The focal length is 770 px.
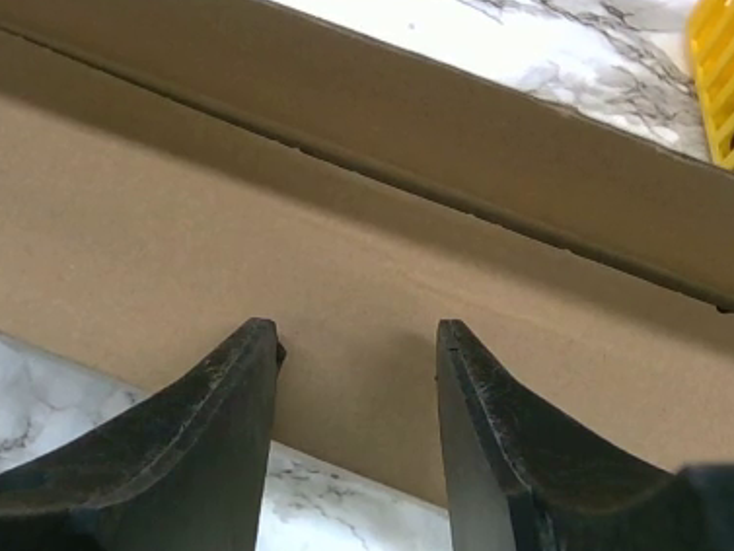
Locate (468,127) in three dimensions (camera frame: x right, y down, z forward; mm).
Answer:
(17, -25, 128)

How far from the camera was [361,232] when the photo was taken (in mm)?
161

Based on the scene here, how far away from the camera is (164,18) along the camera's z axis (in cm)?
12.8

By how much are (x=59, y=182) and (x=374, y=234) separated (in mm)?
66

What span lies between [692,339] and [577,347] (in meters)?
0.025

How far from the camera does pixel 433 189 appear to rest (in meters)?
0.159

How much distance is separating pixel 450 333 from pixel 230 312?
0.048 m

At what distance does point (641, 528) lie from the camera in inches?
1.62

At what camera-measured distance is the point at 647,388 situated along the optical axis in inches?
6.21

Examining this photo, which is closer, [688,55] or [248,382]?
[248,382]

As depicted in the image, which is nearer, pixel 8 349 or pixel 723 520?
pixel 723 520

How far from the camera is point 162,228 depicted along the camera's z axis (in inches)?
6.22

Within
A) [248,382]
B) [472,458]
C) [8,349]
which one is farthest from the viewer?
[8,349]

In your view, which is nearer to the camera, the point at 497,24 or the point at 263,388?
the point at 263,388

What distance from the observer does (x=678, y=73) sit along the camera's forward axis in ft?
1.261

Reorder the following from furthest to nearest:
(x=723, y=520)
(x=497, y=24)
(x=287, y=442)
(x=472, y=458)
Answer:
(x=497, y=24)
(x=287, y=442)
(x=472, y=458)
(x=723, y=520)

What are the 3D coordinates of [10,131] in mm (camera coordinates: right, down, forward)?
(-74, -30, 158)

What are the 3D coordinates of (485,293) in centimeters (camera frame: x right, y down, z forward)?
(2.5, 0.4, 16.0)

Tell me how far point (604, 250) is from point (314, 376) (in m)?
0.065

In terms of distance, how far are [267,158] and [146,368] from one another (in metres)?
0.050

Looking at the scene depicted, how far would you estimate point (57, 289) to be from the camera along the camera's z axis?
0.154 meters

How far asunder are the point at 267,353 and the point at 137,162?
5.1 cm

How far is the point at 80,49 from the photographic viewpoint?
15.3 centimetres
